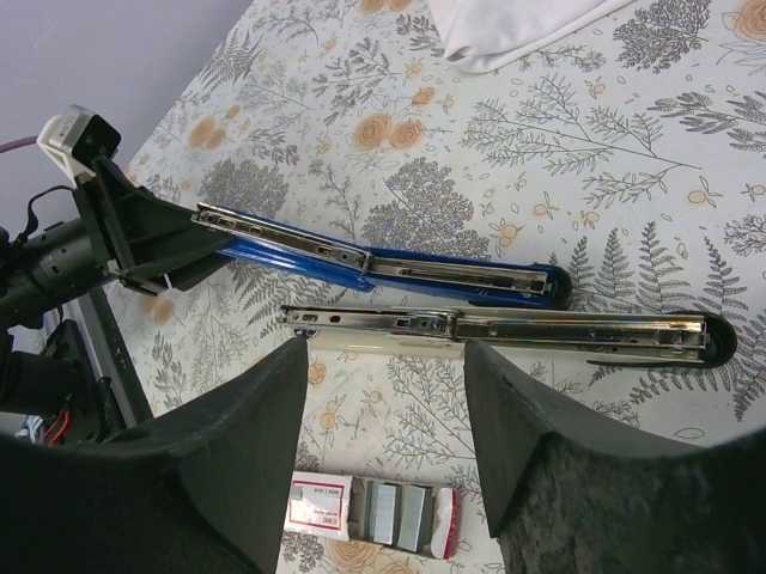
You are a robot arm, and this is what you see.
Please find the distance between the white cloth at x=485, y=35 and the gripper's fingertips. In inches, please. Leave out the unit.
12.2

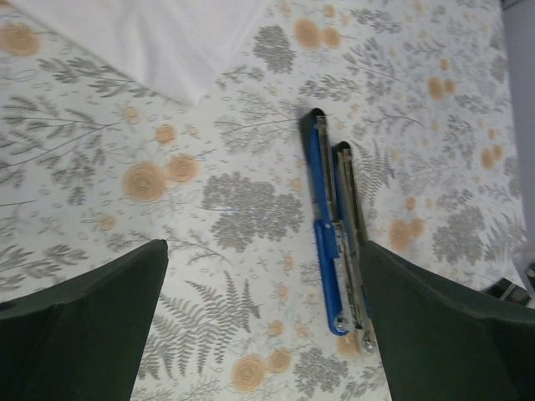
Please find the distance between the white cloth at x=173, y=45 and the gripper's fingertips. In inches, please. Leave out the unit.
10.4

